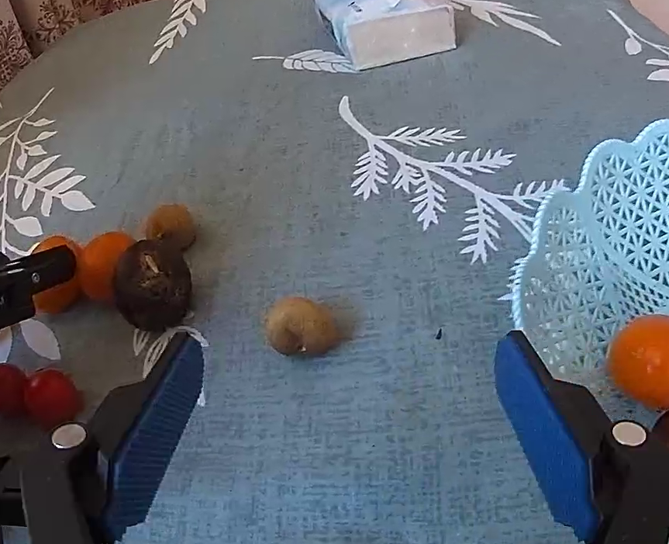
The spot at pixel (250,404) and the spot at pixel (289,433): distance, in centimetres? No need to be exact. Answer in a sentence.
Measured point to point, the spot at pixel (250,404) and the spot at pixel (289,433) are 2 centimetres apart.
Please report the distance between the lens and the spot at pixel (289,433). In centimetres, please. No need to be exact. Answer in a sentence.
The distance from the camera to the spot at pixel (289,433) is 18 centimetres.
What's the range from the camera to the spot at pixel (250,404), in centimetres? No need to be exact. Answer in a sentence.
The spot at pixel (250,404) appears at a camera distance of 19 centimetres.
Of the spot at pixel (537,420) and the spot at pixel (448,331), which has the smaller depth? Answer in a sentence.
Of the spot at pixel (537,420) and the spot at pixel (448,331), the shallower in depth is the spot at pixel (537,420).
